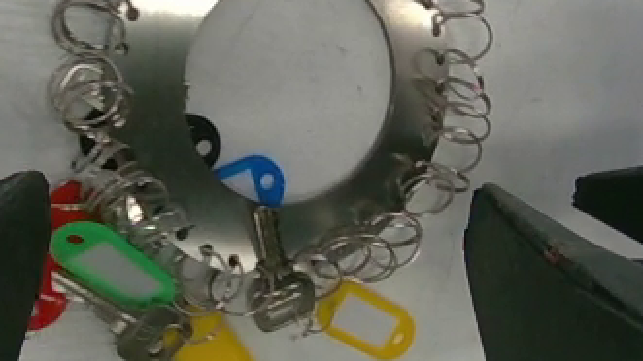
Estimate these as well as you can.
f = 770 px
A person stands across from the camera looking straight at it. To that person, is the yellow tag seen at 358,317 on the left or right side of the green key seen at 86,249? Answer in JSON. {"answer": "left"}
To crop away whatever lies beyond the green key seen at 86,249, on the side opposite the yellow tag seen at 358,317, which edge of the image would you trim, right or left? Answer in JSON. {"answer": "left"}
